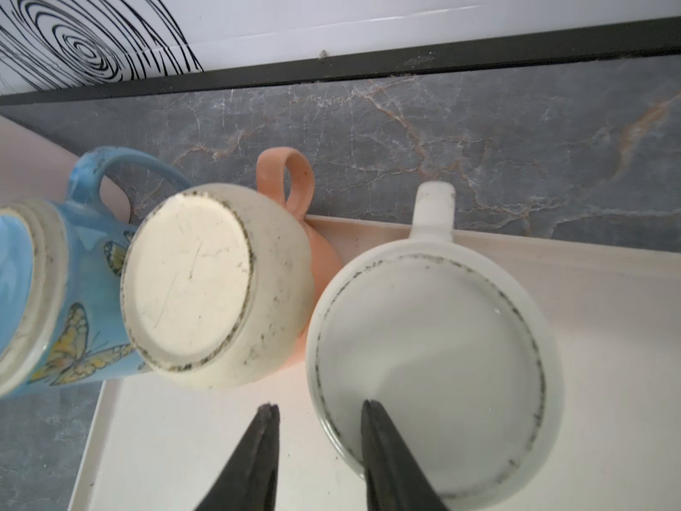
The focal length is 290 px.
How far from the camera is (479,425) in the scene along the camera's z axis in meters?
0.087

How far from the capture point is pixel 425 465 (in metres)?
0.088

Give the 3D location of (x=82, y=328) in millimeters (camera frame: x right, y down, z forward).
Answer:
(-110, 29, 113)

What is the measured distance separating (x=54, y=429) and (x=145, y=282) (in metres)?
0.251

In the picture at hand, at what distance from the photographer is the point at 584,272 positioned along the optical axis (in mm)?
154

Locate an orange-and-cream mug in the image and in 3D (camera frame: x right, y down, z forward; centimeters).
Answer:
[189, 284], at (-6.1, 1.1, 11.1)

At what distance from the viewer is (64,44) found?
0.990 ft

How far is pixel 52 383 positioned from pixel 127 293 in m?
0.051

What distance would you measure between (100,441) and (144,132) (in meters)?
0.262

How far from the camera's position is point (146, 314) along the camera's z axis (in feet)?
0.366

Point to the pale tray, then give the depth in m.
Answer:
(628, 331), 0.147 m

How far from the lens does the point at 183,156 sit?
0.254 meters

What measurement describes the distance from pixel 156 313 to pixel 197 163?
6.99 inches

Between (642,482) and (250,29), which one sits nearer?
(642,482)

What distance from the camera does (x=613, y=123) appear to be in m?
0.169

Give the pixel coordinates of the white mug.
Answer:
[430, 354]

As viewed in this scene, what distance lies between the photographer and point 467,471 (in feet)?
0.280

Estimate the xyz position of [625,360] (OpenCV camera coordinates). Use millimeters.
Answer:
(134, 46, 146)

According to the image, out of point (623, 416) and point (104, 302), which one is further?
point (623, 416)

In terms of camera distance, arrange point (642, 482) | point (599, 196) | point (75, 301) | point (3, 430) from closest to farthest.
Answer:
point (75, 301), point (642, 482), point (599, 196), point (3, 430)
